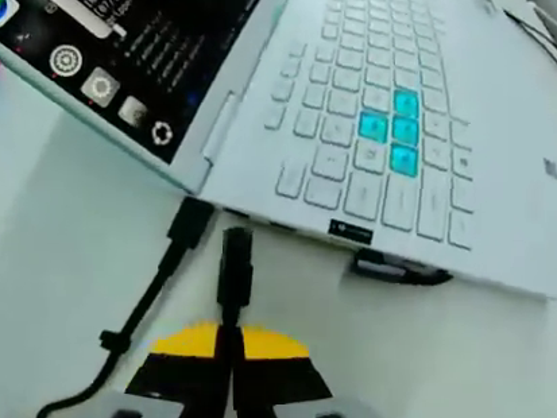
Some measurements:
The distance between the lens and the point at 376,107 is 14.1 cm.
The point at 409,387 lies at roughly 11.6 cm from the camera.
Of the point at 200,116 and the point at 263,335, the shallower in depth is the point at 263,335.
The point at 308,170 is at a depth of 13.1 cm.
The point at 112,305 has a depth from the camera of 13.1 cm.
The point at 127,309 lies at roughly 13.0 cm from the camera.
